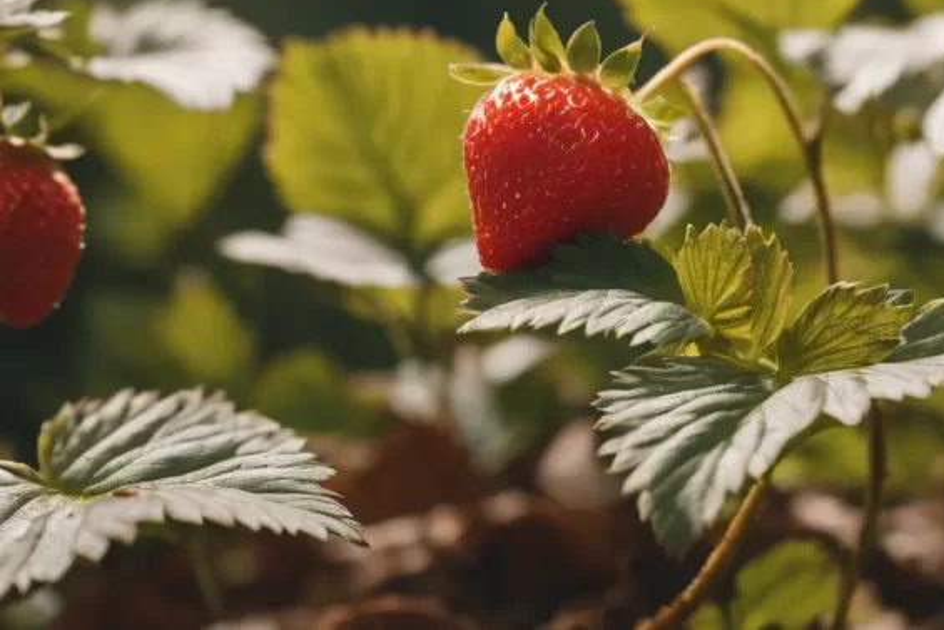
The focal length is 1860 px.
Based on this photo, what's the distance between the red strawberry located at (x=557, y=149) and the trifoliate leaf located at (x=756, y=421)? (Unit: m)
0.051 m

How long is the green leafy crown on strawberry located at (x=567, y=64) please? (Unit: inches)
1.4 in

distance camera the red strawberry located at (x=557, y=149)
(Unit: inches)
10.4 in

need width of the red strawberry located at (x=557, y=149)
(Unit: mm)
29 mm

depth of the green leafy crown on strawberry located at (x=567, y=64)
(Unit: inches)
10.8 in

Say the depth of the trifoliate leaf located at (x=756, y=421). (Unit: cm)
24.3 cm

